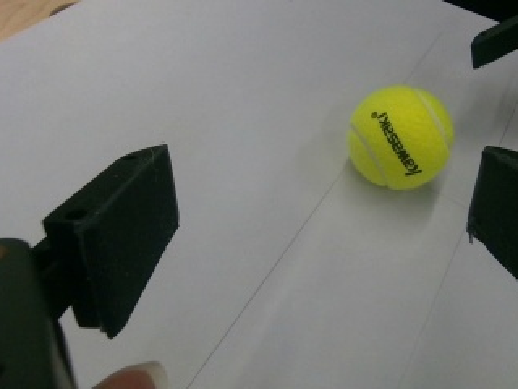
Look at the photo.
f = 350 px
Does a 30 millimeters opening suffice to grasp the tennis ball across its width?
No.
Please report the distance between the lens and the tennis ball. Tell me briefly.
Measured from the camera, the tennis ball is 201 millimeters away.
